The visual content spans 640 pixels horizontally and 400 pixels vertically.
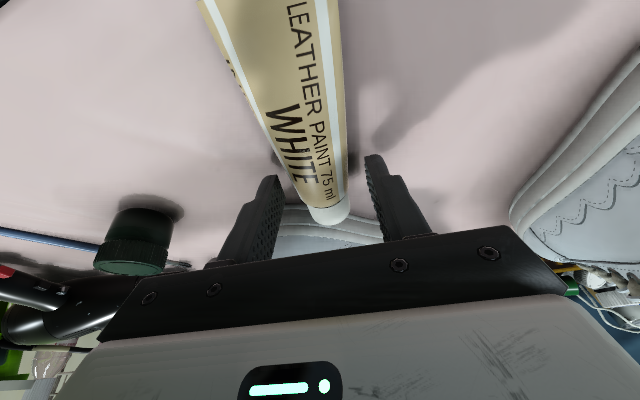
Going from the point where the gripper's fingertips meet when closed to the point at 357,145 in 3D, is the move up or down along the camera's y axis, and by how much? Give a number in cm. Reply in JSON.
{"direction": "up", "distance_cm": 2.1}

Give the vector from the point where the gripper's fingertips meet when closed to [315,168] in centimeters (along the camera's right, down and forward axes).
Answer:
(-0.4, -0.2, -3.2)

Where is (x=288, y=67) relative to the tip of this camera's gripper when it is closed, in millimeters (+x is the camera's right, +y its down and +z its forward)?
(-14, -37, -63)

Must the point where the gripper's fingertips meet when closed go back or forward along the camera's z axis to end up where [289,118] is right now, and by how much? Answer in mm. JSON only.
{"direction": "back", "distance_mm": 51}

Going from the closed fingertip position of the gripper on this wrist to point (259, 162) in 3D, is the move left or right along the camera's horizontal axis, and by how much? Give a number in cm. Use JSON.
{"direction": "left", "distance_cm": 4.2}

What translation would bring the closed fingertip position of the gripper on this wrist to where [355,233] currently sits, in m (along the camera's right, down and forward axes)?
(0.031, 0.045, 0.065)

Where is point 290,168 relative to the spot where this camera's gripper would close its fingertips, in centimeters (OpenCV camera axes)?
(-1.8, -0.3, -2.7)

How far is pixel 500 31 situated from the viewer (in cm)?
9.8

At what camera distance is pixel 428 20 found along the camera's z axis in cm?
9.2

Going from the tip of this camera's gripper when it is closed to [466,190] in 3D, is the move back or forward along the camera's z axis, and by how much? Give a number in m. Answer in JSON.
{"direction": "forward", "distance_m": 0.057}

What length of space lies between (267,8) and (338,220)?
11.9cm

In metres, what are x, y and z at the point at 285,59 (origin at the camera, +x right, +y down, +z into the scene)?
(-0.013, -0.053, 0.088)

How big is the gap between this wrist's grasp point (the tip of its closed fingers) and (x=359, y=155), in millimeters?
30

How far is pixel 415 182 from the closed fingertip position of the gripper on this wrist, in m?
0.087

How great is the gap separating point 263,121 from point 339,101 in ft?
0.118

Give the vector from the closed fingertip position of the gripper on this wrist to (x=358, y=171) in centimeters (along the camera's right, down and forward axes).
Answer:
(2.7, -0.7, 2.1)

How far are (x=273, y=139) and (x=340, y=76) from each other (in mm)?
42

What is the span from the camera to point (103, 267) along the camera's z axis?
0.578 feet

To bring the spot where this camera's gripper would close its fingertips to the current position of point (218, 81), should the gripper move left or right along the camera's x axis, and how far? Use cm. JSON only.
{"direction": "left", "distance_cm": 4.8}

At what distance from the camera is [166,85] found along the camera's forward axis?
0.107 meters
